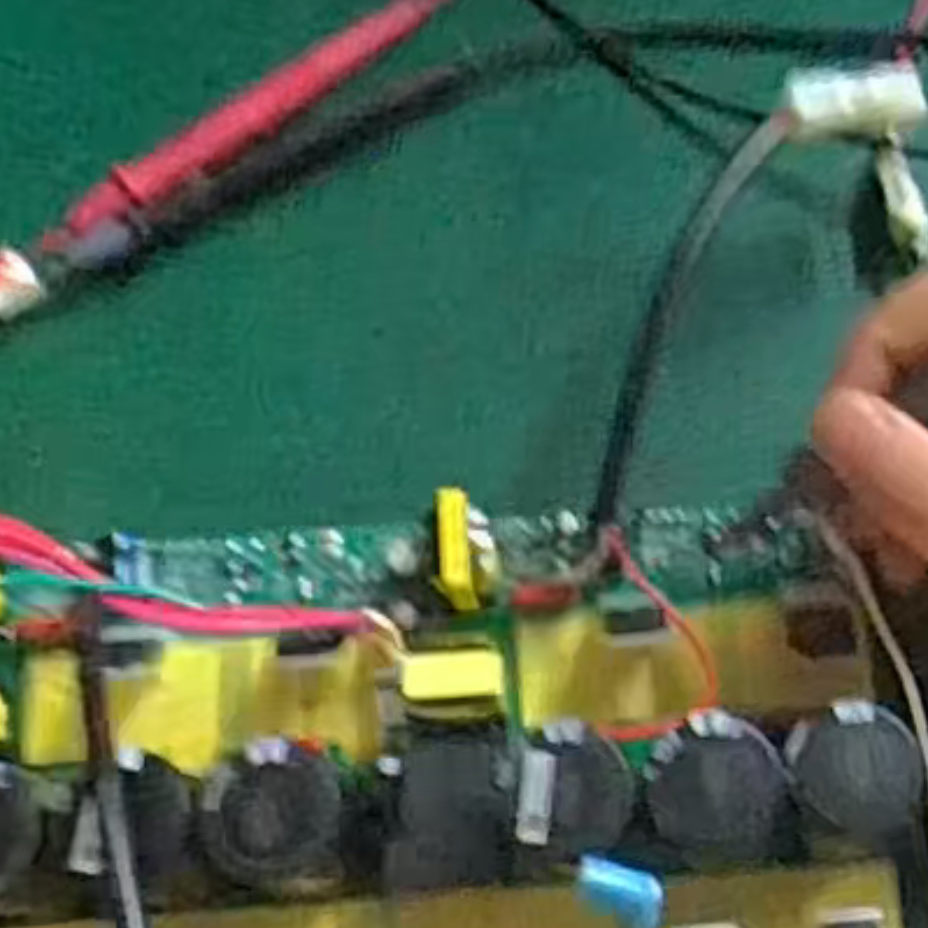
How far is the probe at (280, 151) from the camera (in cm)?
39.0
